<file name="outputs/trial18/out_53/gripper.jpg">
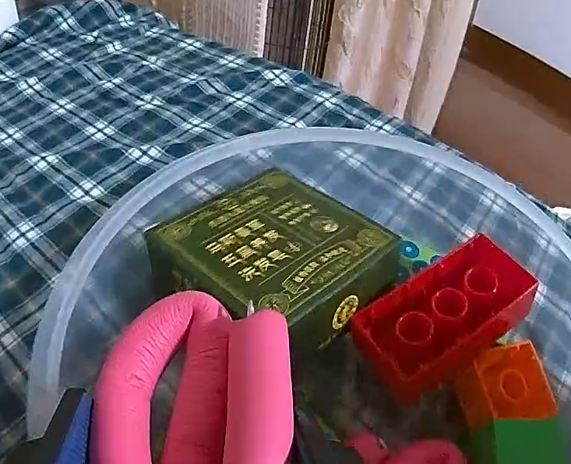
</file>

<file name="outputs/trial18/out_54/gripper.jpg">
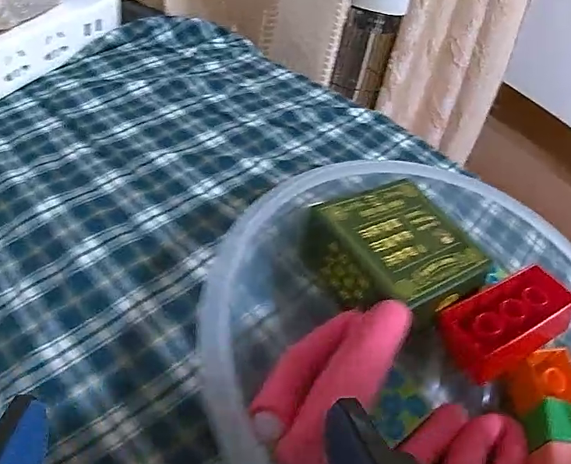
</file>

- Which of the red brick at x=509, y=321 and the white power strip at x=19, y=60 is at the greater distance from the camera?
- The white power strip.
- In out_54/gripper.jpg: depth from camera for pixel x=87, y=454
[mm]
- About 145 millimeters.
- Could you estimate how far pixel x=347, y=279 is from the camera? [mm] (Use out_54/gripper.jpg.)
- About 202 millimeters.
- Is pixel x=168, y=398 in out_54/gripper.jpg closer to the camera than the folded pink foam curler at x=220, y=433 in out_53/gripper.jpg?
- No.
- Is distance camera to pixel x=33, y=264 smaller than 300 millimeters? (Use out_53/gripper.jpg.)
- Yes.
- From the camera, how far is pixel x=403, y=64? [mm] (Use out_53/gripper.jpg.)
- About 1141 millimeters.
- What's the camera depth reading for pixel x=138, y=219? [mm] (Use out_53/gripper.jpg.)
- About 167 millimeters.
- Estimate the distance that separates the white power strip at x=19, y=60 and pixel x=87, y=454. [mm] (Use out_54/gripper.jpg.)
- About 284 millimeters.
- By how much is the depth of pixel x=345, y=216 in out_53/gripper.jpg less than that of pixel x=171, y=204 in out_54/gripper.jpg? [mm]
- 73 millimeters.
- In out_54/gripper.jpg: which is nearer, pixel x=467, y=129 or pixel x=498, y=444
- Pixel x=498, y=444.
